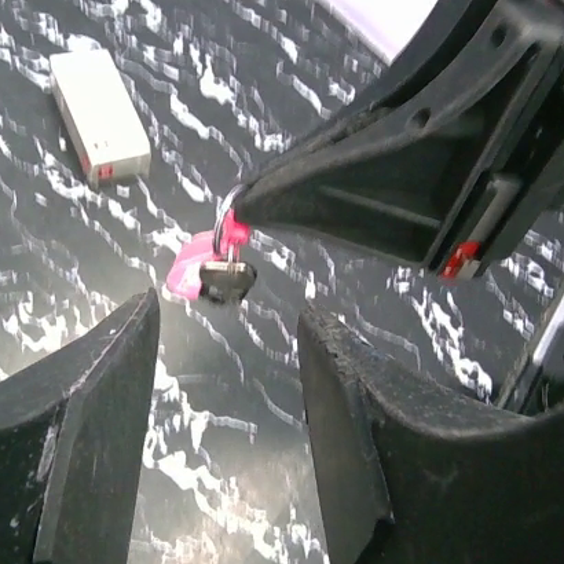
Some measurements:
Query: How big is the sideways gap from the hand to the white box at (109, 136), and which way? (Unit: millimetres) Roughly is fine. Say it as you would aloud.
Result: left one hundred three millimetres
Query: In image terms, is the pink tag at (182, 281) left of the end effector?
Result: yes
Query: What is the fingertip distance to the small dark key? (Unit: millimetres) Roughly is fine. Say it as you would aloud.
Result: eighty-four millimetres
